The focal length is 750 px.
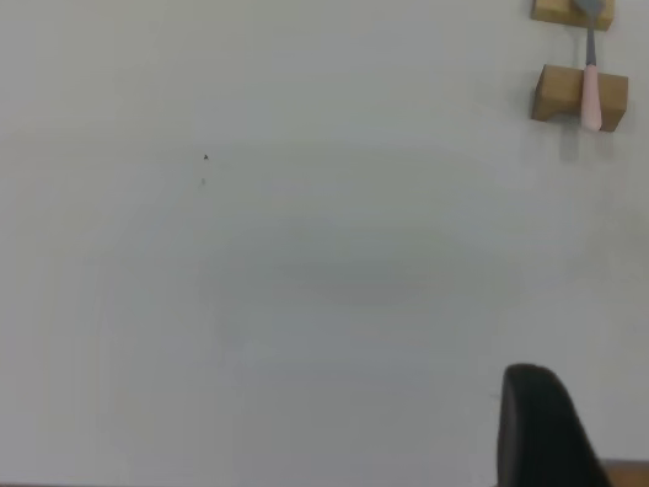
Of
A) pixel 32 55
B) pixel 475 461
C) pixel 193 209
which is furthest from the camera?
pixel 32 55

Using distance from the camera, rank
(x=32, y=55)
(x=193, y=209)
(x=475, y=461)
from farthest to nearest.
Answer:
(x=32, y=55), (x=193, y=209), (x=475, y=461)

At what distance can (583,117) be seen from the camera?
0.532 m

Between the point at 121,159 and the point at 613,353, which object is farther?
the point at 121,159

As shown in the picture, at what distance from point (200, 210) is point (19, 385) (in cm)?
16.3

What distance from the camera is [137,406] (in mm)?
483

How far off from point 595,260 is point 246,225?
0.801 feet

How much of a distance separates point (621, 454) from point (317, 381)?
192mm

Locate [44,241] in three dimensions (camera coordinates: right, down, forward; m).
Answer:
(-0.194, -0.001, 0.536)

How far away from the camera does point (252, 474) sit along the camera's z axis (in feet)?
1.514

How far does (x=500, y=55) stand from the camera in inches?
23.37

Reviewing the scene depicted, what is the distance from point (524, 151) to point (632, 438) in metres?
0.215

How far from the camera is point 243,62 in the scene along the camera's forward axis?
600mm

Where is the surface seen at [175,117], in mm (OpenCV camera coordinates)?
(-113, -96, 579)

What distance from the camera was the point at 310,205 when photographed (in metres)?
0.541

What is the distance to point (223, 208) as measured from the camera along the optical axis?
0.543 metres

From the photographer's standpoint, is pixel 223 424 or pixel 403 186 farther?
pixel 403 186

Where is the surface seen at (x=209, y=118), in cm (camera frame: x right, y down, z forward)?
(-8.7, -9.5, 57.7)

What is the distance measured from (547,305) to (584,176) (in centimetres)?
10.8

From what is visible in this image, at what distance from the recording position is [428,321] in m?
0.499

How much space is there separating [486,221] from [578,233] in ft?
0.211

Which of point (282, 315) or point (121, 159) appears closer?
point (282, 315)

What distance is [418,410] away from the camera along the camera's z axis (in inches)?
18.64
